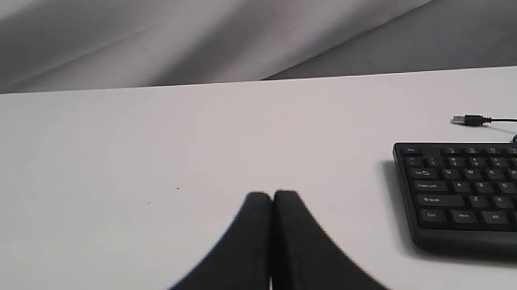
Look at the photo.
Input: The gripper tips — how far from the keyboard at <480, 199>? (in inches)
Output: That's about 12.0 inches.
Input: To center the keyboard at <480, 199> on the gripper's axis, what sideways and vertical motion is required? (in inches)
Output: Go 6.7 inches right and 4.6 inches down.
